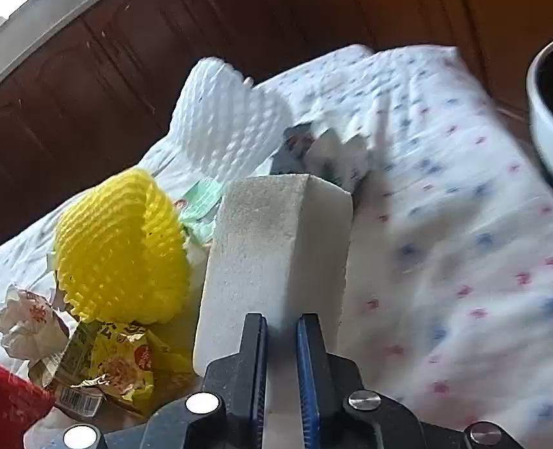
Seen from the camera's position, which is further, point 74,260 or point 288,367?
point 74,260

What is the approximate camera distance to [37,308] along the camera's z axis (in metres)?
0.243

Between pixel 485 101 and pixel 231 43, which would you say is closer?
pixel 485 101

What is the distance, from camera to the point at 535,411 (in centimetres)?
11.0

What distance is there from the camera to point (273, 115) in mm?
213

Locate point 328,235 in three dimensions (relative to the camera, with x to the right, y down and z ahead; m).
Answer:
(0.018, 0.004, 0.138)

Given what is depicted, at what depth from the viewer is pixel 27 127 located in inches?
52.35

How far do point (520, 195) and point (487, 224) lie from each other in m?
0.024

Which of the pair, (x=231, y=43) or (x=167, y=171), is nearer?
(x=167, y=171)

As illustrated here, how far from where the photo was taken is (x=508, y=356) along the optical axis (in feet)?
0.434

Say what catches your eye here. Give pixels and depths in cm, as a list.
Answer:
- white foam block (275,257): 13.2 cm

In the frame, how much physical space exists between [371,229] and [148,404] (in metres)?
0.150

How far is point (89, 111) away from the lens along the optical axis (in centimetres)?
140.0

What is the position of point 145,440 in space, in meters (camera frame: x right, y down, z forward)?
(-0.026, 0.044, 0.069)

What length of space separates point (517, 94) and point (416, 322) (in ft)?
2.436

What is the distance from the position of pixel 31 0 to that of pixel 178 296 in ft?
6.852

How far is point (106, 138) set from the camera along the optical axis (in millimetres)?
1477

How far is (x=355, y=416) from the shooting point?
0.080 meters
